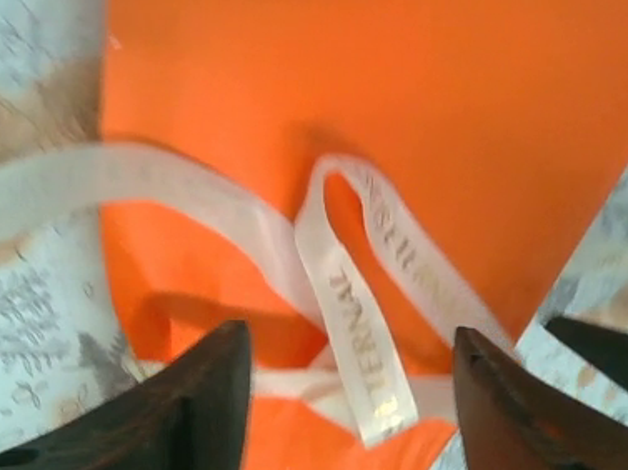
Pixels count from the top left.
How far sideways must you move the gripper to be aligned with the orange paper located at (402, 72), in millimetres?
right: 20 millimetres
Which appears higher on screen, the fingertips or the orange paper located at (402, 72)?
the orange paper located at (402, 72)
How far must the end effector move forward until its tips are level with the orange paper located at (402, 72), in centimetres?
approximately 14.5 centimetres
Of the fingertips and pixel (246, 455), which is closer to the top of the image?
the fingertips
